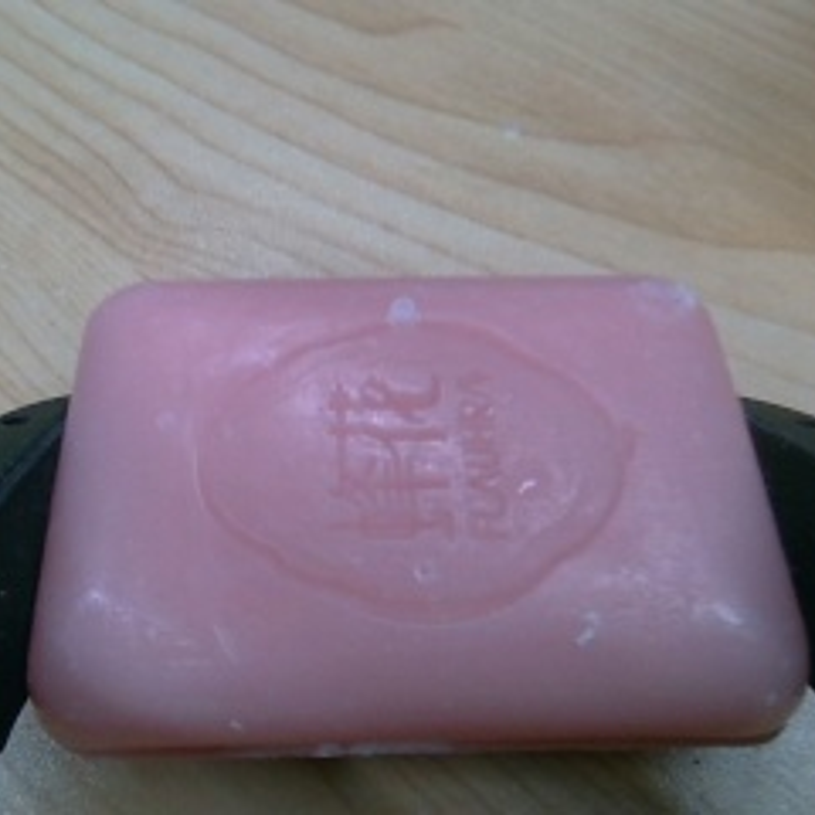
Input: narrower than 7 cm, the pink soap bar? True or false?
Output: true
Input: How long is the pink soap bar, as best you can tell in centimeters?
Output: It's about 7.0 cm long.
